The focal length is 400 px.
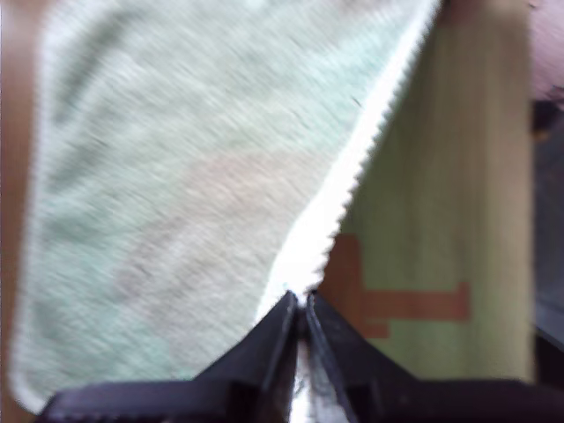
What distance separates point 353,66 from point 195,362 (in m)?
0.188

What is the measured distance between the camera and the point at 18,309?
0.843 feet

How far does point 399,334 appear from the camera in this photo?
21.0 centimetres

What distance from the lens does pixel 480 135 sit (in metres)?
0.211

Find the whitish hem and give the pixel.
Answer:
(353, 175)

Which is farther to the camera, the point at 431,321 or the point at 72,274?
the point at 72,274

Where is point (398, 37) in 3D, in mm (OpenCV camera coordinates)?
(61, -99, 221)

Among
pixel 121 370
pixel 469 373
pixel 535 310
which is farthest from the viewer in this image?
pixel 535 310

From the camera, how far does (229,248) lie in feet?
0.738

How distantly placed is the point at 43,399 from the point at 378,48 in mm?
288

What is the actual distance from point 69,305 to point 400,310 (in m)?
0.199

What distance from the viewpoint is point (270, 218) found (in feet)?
0.728

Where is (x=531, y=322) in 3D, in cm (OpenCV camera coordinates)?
(12.1, 5.3, 19.8)

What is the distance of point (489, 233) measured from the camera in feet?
0.676

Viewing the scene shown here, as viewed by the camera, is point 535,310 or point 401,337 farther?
point 535,310

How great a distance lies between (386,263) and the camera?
21.4cm

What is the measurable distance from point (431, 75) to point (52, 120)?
0.241 meters

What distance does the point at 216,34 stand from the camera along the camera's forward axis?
0.244 m
